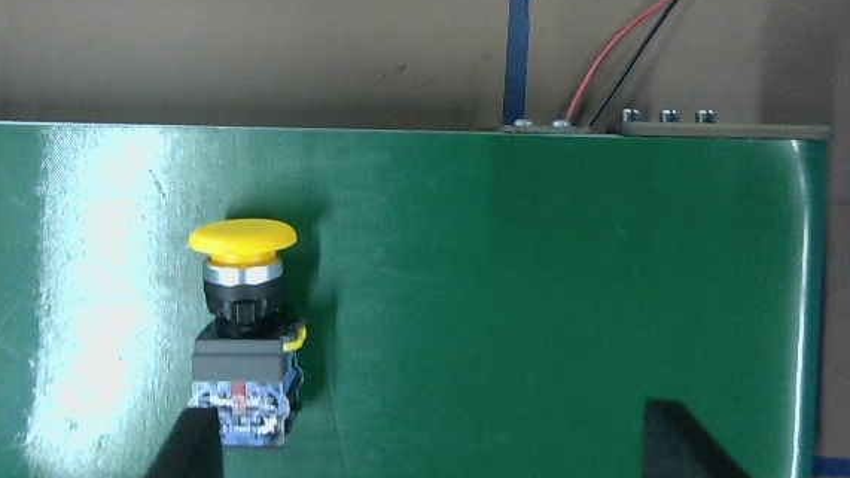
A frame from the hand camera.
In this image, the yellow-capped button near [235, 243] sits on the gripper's left.
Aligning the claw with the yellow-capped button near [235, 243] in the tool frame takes 6.3 cm left and 2.1 cm up.
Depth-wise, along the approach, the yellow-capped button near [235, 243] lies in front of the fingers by 9.4 cm.
